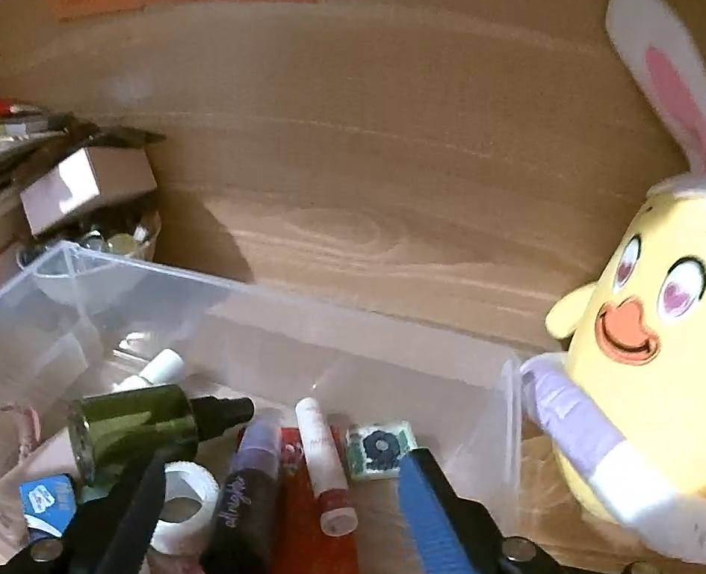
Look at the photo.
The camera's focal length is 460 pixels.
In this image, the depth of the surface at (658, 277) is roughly 0.172 m.
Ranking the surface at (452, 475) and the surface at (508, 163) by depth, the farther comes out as the surface at (508, 163).
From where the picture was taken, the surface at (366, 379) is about 0.228 m away.
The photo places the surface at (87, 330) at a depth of 0.258 m.
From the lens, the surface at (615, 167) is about 0.246 m away.
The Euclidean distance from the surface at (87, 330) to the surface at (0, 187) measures 0.126 m.
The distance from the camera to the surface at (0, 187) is 0.248 m.
